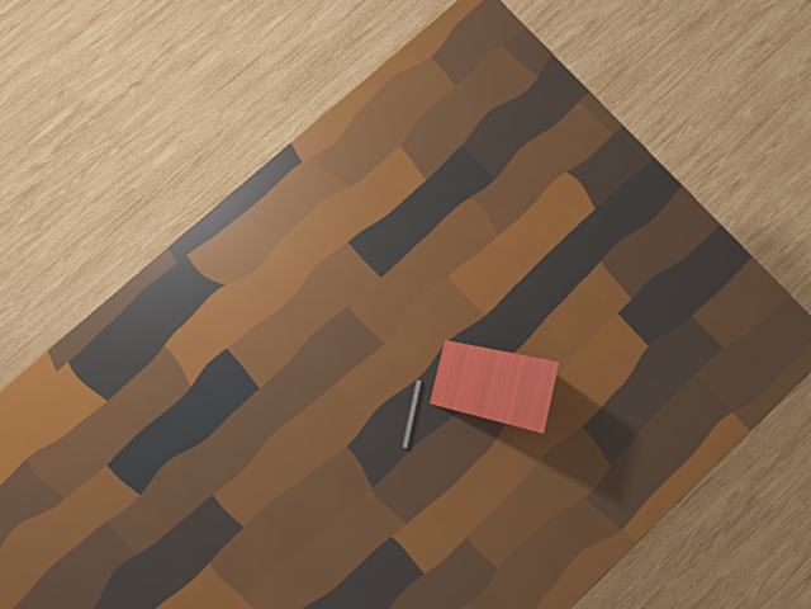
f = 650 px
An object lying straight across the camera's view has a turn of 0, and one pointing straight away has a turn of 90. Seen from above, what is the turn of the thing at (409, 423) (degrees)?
78°.
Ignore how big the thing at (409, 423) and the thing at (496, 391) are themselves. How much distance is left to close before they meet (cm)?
1.5 cm.
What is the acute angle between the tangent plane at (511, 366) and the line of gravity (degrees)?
56°.
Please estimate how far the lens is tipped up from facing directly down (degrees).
7°.
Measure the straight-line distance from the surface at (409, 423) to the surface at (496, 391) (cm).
11.2 cm.
